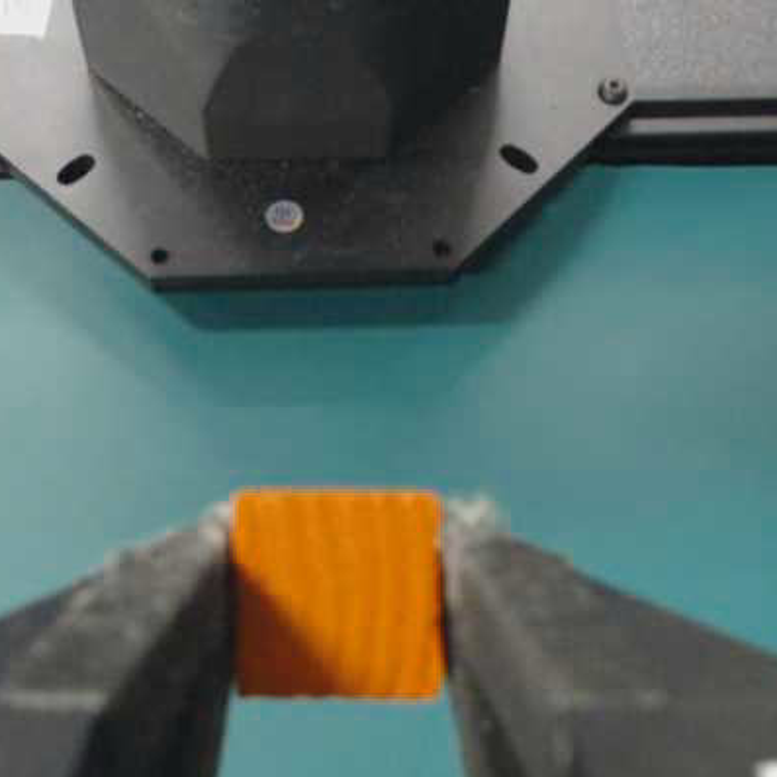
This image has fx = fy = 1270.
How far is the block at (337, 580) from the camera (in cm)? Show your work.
Actual size ≈ 2.4 cm
Edges: (337, 490), (337, 697)
Apparent size = 697 − 490 = 207 px
Depth = focal length × actual size / apparent size = 1270 × 2.4 / 207 = 14.7 cm
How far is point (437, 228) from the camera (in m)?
0.326
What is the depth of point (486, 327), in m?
0.341
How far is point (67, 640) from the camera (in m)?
0.101
